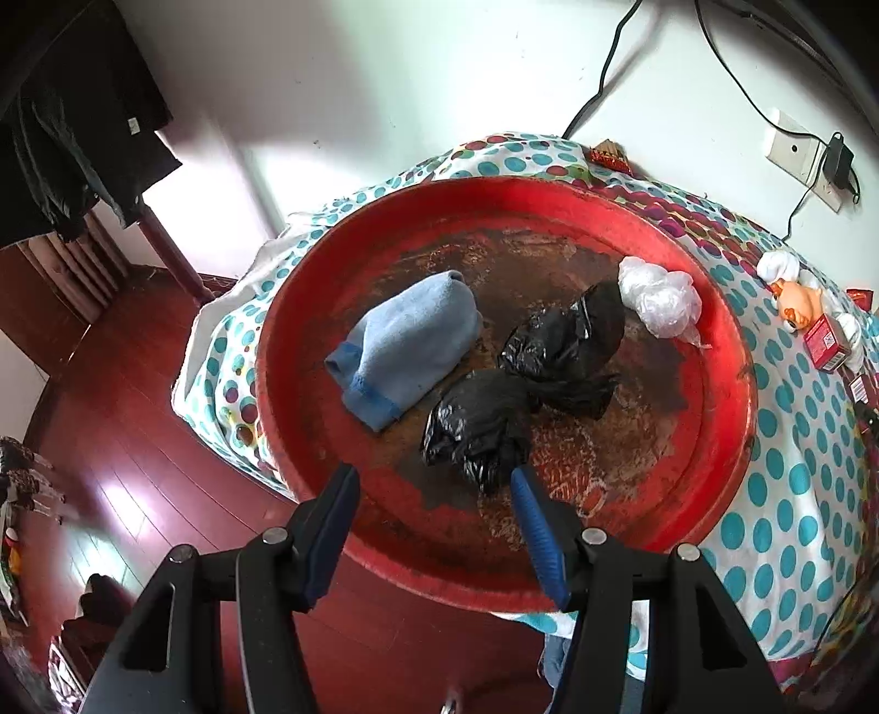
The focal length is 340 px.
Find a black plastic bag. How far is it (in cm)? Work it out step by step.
Pixel: (477, 427)
Endpoints: (462, 470), (510, 374)
Apparent span = √((510 - 462)² + (470 - 374)²) = 107 px
Real span ≈ 5.0 cm
Depth = focal length · real span / apparent span = 340 · 5.0 / 107 = 15.9 cm
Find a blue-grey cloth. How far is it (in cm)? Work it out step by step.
Pixel: (410, 340)
Endpoints: (342, 401), (468, 288)
Apparent span = √((468 - 342)² + (401 - 288)²) = 169 px
Real span ≈ 9.7 cm
Depth = focal length · real span / apparent span = 340 · 9.7 / 169 = 19.5 cm
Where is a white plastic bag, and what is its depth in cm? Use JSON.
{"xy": [666, 301], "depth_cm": 18.0}
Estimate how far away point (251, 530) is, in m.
0.728
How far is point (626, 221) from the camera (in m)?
0.239
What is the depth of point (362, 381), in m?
0.182
